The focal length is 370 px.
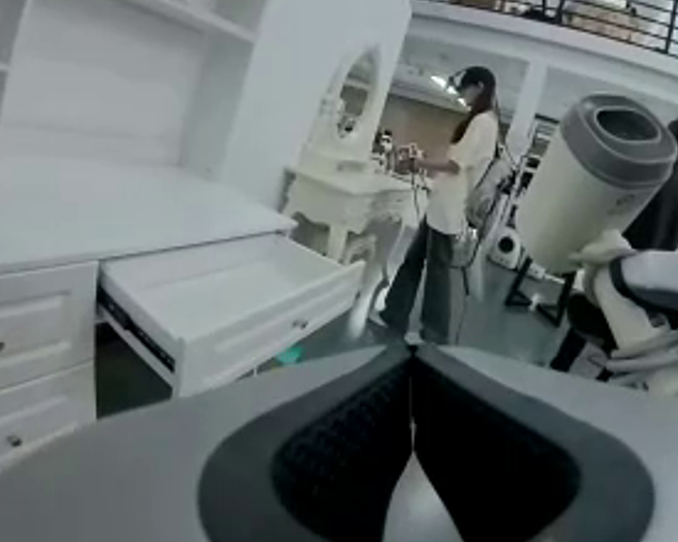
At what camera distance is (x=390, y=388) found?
0.10 m

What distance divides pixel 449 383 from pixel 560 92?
156.46 inches

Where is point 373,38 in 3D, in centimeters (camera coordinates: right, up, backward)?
(15.3, 121.5, -170.0)

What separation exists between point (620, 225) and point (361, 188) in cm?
158.9

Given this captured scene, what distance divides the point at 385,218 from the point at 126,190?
142.4 centimetres

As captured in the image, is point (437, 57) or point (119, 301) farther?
point (437, 57)

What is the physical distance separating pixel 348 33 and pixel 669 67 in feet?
9.33

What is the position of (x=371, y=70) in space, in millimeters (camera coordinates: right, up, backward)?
(158, 1133, -1906)

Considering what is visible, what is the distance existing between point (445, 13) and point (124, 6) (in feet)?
9.92

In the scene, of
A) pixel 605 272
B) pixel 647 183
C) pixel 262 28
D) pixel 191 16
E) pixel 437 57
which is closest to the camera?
pixel 647 183

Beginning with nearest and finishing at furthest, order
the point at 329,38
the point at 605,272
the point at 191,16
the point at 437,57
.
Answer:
1. the point at 605,272
2. the point at 191,16
3. the point at 329,38
4. the point at 437,57

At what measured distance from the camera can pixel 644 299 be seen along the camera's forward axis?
16.0 centimetres

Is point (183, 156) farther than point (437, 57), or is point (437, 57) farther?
point (437, 57)

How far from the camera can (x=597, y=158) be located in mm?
167

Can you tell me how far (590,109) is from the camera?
6.80 inches

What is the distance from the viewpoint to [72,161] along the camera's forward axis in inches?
36.35

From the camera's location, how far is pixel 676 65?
2008mm

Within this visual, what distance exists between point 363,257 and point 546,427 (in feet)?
6.86

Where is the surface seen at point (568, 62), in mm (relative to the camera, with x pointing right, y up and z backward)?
(1997, 1740, -2502)

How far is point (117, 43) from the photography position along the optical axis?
2.692 ft

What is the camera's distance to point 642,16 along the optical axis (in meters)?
2.03

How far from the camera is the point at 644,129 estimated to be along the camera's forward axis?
0.16 metres

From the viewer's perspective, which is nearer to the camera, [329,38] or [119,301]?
[119,301]
